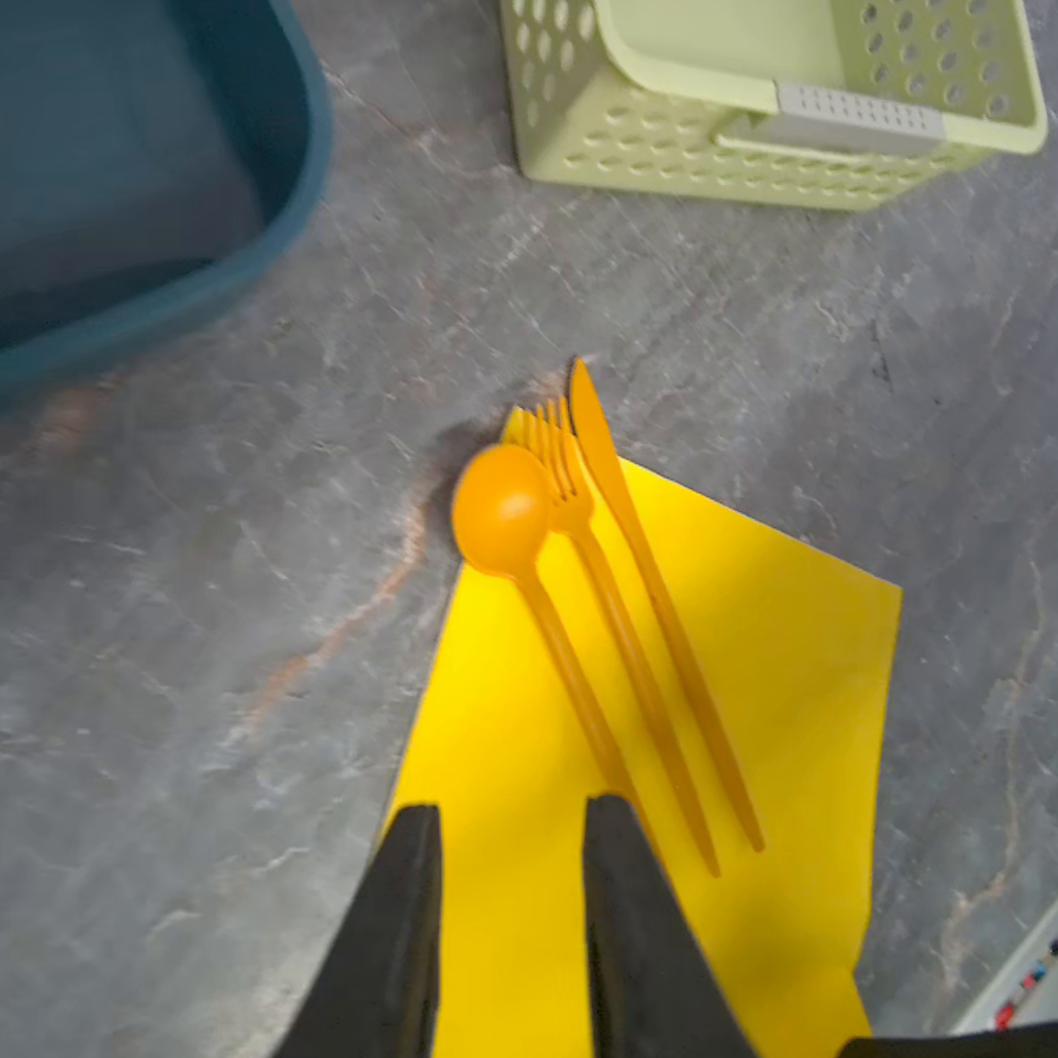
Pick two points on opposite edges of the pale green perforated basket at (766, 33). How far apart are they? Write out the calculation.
Real span ≈ 21.9 cm
Opposite edges: (501, 9), (1023, 9)
Span in pixels = 1023 - 501 = 522 px
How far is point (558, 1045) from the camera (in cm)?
23.9
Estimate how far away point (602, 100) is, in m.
0.236
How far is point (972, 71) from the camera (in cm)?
31.4
